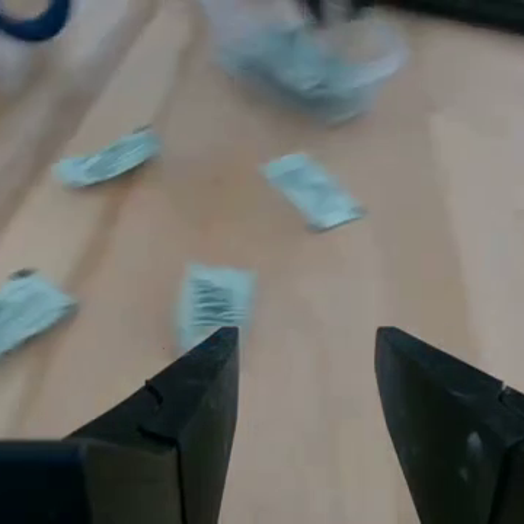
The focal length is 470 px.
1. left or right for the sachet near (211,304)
left
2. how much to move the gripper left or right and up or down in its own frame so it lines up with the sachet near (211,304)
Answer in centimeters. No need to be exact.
3 to the left and 3 down
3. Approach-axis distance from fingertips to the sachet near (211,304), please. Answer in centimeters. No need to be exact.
9
